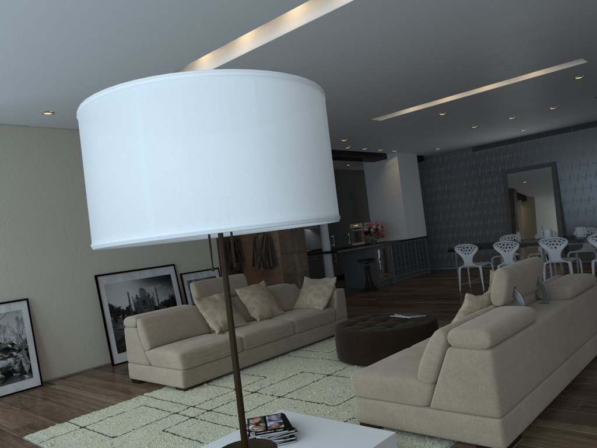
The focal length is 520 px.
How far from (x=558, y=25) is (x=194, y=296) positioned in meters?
4.62

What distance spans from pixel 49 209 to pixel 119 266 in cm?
114

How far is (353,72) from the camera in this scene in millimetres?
5557

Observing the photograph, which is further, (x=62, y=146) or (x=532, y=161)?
(x=532, y=161)

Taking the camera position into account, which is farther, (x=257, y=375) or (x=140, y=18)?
(x=257, y=375)

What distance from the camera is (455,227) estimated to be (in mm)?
13290

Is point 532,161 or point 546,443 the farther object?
point 532,161

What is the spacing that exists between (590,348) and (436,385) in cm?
191

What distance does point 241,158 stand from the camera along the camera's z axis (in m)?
1.17

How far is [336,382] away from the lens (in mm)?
4500

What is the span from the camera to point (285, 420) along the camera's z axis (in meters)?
3.06

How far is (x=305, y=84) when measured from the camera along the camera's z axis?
1310 millimetres

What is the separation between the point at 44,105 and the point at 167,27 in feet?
7.46

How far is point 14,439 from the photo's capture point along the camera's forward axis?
13.4ft

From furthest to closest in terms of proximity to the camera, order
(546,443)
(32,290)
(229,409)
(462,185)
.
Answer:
1. (462,185)
2. (32,290)
3. (229,409)
4. (546,443)

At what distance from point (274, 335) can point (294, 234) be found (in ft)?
12.5

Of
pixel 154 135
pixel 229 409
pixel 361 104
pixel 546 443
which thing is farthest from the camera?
pixel 361 104

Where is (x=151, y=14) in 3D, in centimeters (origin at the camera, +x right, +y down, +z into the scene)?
(-103, -147, 364)

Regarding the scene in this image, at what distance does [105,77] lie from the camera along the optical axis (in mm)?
4804

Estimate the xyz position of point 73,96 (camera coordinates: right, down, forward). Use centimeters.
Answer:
(-228, -129, 523)

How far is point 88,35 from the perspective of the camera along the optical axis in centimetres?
386

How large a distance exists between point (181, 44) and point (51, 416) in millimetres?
3422

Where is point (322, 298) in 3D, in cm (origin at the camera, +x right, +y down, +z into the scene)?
(30, 94, 646)
